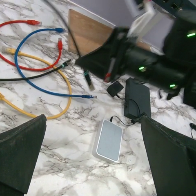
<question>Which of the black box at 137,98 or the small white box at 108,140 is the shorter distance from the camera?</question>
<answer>The small white box</answer>
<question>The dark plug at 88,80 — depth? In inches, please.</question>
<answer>Approximately 13.9 inches</answer>
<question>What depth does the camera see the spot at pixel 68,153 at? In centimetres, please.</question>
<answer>Approximately 37.7 centimetres</answer>
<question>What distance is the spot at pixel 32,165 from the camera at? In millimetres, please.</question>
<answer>Approximately 121 millimetres</answer>
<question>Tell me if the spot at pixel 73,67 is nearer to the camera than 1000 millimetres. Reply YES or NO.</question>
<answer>YES</answer>
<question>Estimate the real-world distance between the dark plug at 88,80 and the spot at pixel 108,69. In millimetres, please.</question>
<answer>Approximately 73 millimetres</answer>
